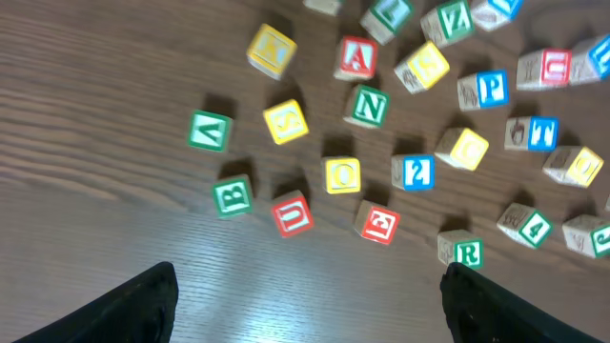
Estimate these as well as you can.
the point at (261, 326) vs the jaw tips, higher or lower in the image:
lower
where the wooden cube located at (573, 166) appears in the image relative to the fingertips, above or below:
above
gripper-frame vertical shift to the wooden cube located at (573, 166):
5.5 centimetres down
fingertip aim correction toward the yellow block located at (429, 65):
10.7 centimetres right, then 3.7 centimetres up
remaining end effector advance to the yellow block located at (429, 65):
21.4 centimetres
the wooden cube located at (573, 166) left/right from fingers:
26.1 centimetres right
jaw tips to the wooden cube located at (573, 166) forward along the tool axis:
20.2 centimetres
